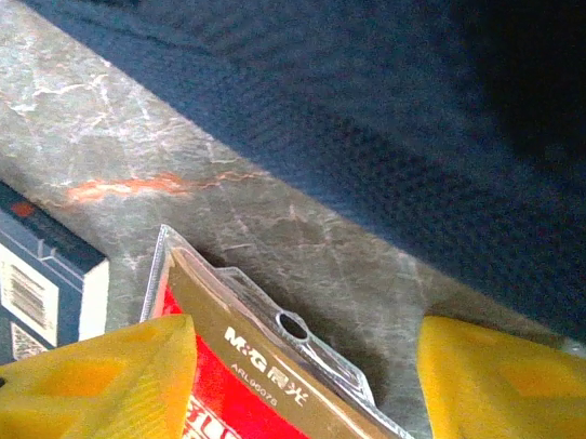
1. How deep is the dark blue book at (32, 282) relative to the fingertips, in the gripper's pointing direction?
4.6 centimeters
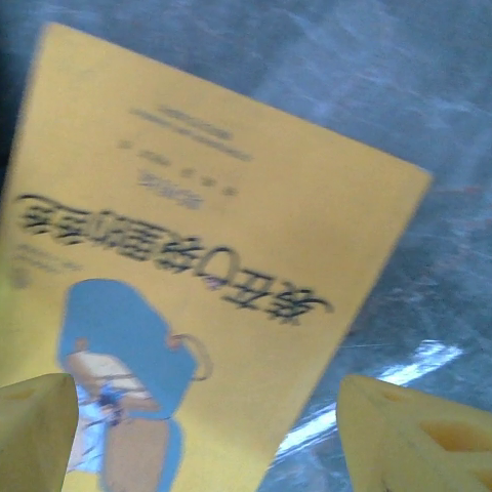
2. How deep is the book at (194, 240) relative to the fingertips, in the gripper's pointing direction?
6.3 centimeters
